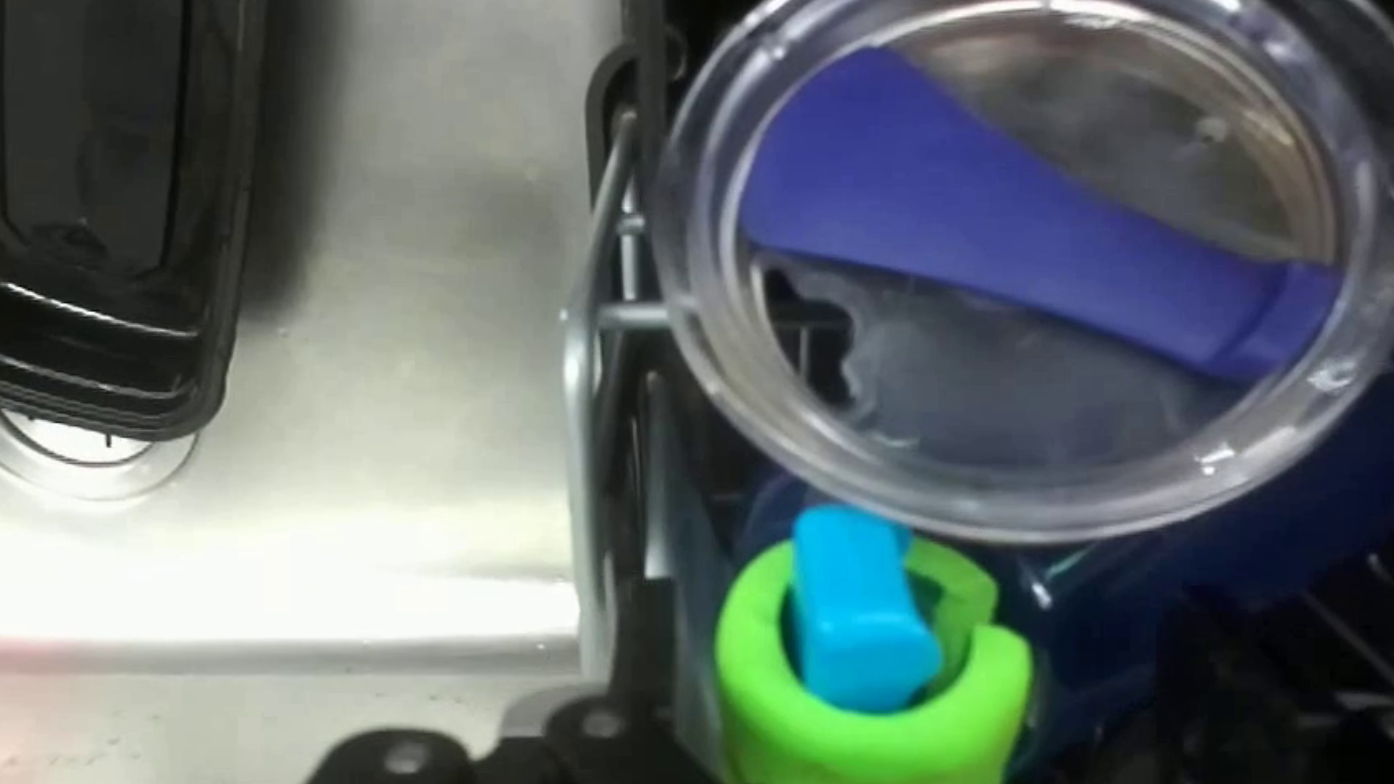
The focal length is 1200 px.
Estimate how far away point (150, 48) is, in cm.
44.9
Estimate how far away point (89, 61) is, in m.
0.453
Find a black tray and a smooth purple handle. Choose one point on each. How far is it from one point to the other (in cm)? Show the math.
Black tray: at (28, 36), depth ≈ 45.0 cm
Smooth purple handle: at (896, 187), depth ≈ 15.3 cm
Gap in the image plane ≈ 30.8 cm
Depth gap = 45.0 - 15.3 = 29.7 cm
Distance = √(gap in the image plane² + depth gap²) = √(30.8² + 29.7²) = 42.8 cm
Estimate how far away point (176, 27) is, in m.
0.443
